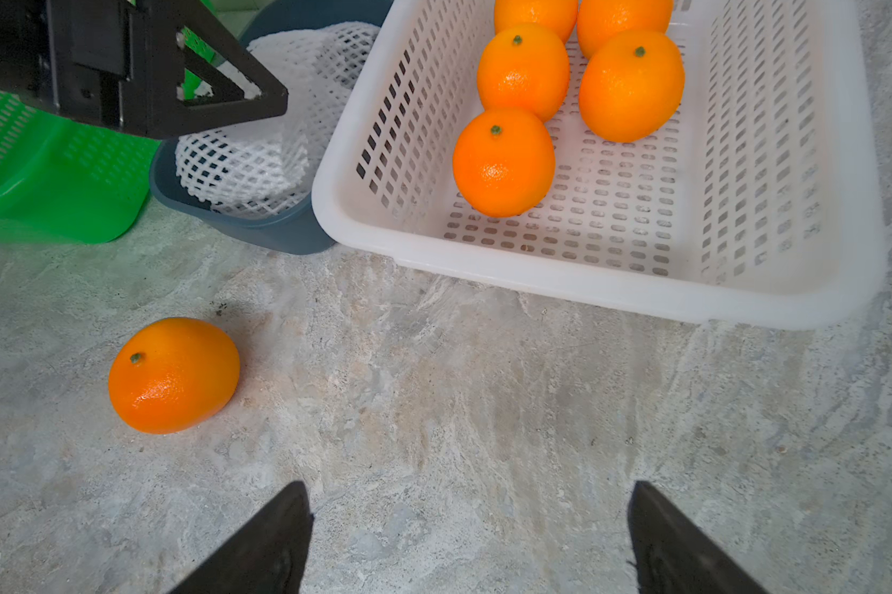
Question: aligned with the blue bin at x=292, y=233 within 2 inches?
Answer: no

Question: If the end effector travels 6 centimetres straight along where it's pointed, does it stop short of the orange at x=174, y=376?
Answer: yes

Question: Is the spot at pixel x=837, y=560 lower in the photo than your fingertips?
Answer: Yes.

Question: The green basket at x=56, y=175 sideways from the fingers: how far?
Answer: 0.327 metres left, more or less.

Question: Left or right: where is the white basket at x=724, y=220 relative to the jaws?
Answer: Confirmed: right.

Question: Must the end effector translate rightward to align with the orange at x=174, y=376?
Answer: no

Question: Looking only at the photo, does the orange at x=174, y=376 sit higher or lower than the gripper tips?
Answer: The orange at x=174, y=376 is higher in the photo.

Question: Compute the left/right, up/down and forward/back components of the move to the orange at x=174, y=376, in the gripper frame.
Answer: Move 0.193 metres left, 0.066 metres down and 0.127 metres forward.

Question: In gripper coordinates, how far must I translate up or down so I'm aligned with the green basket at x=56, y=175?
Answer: Move the gripper 0.037 metres up.

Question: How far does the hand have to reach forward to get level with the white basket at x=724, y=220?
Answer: 0.169 metres or so.

